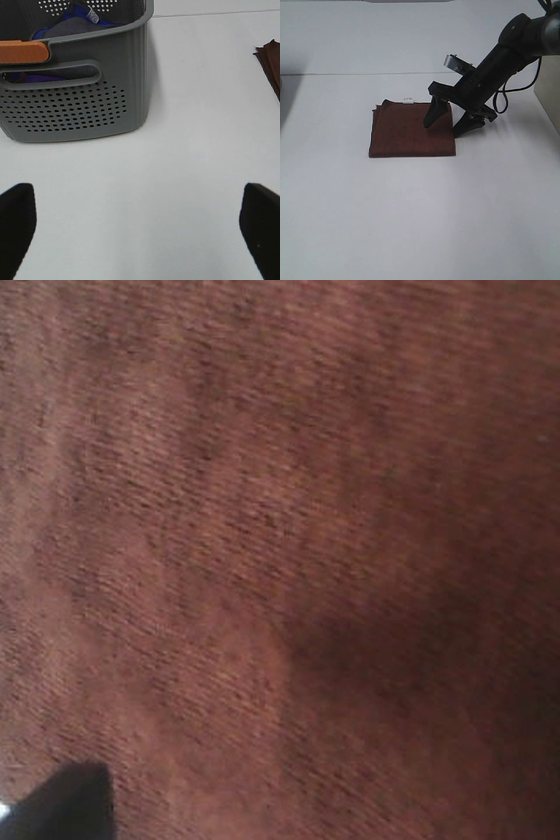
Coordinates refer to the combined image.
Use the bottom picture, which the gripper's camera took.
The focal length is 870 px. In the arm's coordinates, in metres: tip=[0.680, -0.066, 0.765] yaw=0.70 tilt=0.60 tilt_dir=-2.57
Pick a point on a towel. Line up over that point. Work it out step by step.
Towel: pixel (318, 519)
Going straight down, the gripper lands at: (409, 773)
Error right in the image ≈ -0.017 m
Error up in the image ≈ 0.038 m
Image right, in the arm's axes = (cos(yaw), sin(yaw)) = (cos(0.70), sin(0.70)) = (0.765, 0.644)
Image up, in the arm's axes = (-sin(yaw), cos(yaw)) = (-0.644, 0.765)
Move = error right × image right + error up × image up = -0.017 × (0.765, 0.644) + 0.038 × (-0.644, 0.765) = (-0.037, 0.018) m
Target = tip + move = (0.680, -0.066) + (-0.037, 0.018) = (0.643, -0.048) m
Distance to move = √((-0.037)² + 0.018²) = 0.041 m
Lined up before the move (within 0.02 m)? 0.041 ≥ 0.02, so no
